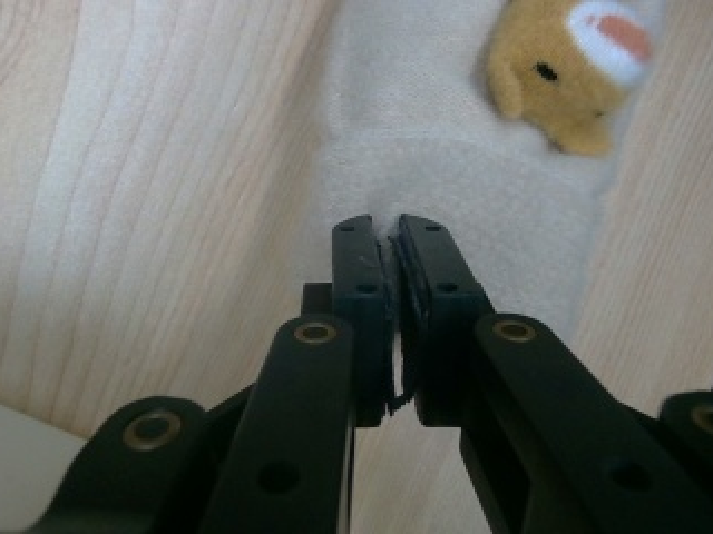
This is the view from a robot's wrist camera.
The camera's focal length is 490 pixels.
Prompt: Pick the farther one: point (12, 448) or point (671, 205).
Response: point (671, 205)

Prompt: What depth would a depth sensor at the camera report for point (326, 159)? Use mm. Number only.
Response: 152

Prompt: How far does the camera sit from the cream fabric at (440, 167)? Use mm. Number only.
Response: 143

